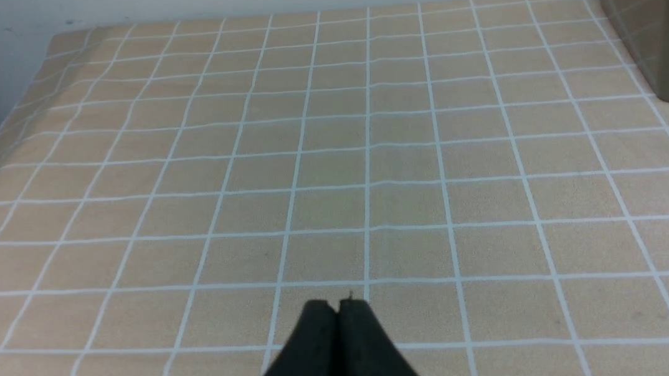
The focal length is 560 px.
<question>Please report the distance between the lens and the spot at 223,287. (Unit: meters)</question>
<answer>about 0.302 meters</answer>
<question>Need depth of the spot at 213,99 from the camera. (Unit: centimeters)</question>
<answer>about 45.0 centimeters</answer>
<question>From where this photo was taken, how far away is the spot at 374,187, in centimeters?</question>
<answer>about 35.2 centimeters</answer>
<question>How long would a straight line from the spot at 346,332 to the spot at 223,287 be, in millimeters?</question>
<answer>about 215 millimeters</answer>
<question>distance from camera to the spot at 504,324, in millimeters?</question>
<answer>about 268 millimeters</answer>
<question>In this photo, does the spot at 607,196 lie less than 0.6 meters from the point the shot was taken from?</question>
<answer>yep</answer>
